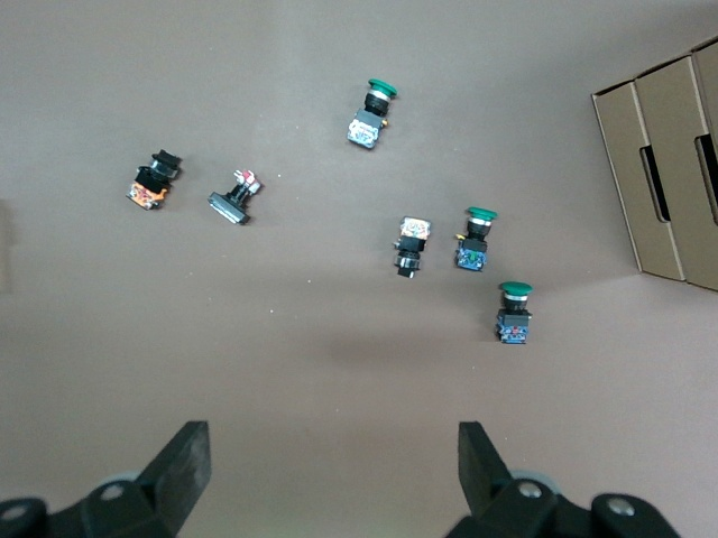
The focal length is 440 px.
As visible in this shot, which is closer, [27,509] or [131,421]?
[27,509]

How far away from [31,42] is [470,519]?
72.5cm

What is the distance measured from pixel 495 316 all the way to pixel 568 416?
0.611 feet

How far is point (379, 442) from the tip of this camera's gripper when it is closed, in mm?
508

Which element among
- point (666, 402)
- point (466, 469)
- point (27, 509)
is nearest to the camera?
point (27, 509)

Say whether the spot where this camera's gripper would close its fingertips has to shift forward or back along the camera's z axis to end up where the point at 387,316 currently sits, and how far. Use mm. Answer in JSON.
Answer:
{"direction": "forward", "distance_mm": 436}

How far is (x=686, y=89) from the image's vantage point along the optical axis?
1.325 feet

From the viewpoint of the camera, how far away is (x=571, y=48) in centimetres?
53.5

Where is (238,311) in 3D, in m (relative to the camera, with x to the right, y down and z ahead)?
(-0.172, 0.056, 0.604)

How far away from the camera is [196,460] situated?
14.0cm

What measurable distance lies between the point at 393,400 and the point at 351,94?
420 millimetres

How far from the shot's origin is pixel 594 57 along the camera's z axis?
53.7cm

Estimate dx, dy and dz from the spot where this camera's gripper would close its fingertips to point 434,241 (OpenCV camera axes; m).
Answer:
(0.108, -0.099, 0.416)

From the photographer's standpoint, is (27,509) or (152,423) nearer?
(27,509)

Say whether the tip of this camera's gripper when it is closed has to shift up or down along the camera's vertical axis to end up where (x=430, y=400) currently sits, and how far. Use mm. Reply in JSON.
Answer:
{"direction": "down", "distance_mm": 126}

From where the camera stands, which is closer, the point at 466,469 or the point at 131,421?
the point at 466,469

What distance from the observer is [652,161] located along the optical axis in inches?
19.01

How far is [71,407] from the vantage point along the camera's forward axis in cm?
63.7

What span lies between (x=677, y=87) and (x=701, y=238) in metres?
0.155

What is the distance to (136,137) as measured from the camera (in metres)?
0.566

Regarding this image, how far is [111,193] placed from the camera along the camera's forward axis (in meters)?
0.579

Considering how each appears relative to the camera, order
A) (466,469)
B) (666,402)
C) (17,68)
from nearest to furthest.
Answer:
(466,469), (17,68), (666,402)

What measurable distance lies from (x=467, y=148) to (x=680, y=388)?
17.90 inches

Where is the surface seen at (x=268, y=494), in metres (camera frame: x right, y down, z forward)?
(-0.141, 0.340, 0.654)

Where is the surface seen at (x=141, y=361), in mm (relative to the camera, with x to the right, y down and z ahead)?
(-317, 130, 621)

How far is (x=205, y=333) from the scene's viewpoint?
61.1 centimetres

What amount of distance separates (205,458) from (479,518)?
10.1cm
